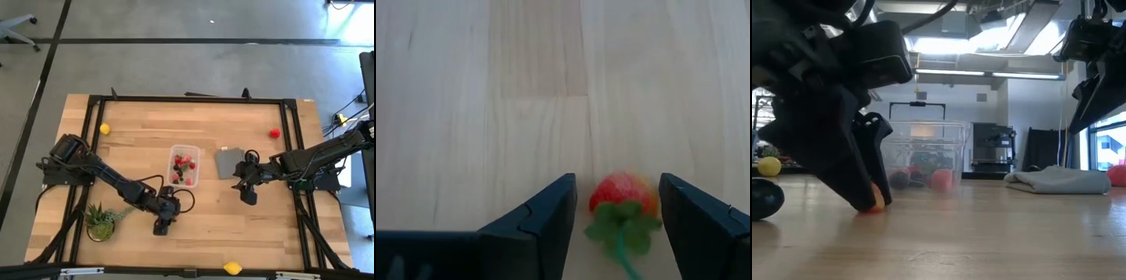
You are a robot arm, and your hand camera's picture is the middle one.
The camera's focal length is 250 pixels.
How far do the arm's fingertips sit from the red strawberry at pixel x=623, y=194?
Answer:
0.012 m.
